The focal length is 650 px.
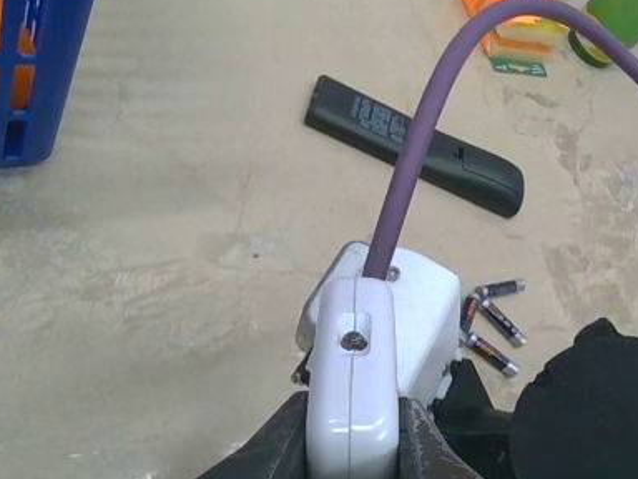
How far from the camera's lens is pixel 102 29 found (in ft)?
1.515

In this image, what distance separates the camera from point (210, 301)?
0.388m

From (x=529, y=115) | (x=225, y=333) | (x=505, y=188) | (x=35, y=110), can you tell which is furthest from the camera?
(x=529, y=115)

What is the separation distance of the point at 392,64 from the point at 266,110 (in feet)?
0.453

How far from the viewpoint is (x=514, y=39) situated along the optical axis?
59.8cm

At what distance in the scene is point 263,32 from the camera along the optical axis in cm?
51.6

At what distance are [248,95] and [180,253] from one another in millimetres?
141

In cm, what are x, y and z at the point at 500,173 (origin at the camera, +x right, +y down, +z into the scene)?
(14.3, -5.2, 50.4)

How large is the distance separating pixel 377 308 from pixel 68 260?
0.280 m

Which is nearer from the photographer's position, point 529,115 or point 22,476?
point 22,476

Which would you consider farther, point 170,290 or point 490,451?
point 170,290

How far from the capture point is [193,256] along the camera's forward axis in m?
0.399

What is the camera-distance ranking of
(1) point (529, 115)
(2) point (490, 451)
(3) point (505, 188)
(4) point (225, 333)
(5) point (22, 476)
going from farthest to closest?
(1) point (529, 115)
(3) point (505, 188)
(4) point (225, 333)
(5) point (22, 476)
(2) point (490, 451)

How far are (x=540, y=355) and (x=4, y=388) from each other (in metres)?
0.341

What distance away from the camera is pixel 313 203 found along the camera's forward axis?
451 mm

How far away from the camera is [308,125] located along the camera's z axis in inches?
19.09

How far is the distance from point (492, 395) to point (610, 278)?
180 mm

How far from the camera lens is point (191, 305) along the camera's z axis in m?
0.383

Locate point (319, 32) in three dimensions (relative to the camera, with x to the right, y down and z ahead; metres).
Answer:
(0.002, -0.165, 0.540)

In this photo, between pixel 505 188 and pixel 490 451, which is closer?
pixel 490 451

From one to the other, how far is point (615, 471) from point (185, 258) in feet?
0.965

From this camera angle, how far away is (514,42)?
23.72 inches

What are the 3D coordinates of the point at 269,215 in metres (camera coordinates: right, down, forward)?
(-0.031, -0.015, 0.434)
